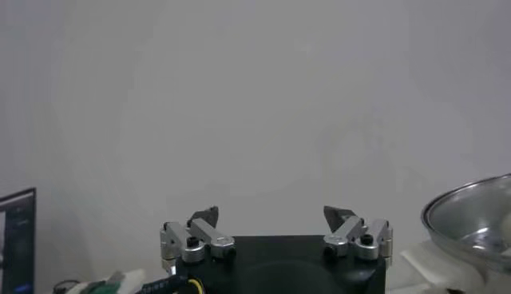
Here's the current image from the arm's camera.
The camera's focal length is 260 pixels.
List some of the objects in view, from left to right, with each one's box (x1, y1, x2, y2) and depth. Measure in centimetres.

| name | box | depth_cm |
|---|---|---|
| black monitor | [0, 189, 36, 294] | 62.7 |
| metal bowl | [422, 174, 511, 274] | 39.0 |

